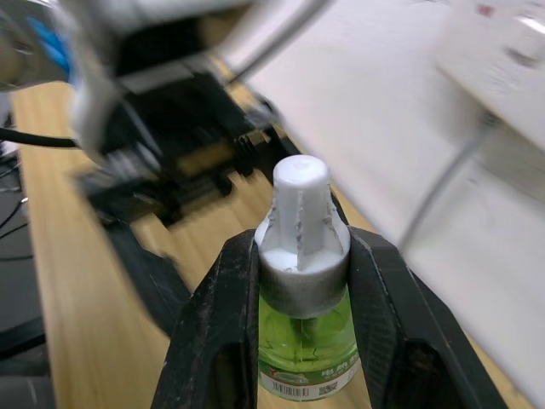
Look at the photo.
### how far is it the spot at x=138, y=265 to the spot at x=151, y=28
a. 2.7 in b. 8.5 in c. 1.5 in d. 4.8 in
a

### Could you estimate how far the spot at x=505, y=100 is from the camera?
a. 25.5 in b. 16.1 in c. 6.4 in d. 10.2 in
c

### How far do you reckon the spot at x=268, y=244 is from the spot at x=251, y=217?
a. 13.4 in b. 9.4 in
b

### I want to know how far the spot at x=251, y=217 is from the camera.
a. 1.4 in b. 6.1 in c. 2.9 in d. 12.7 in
d

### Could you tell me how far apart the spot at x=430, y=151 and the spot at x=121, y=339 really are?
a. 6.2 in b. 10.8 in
b

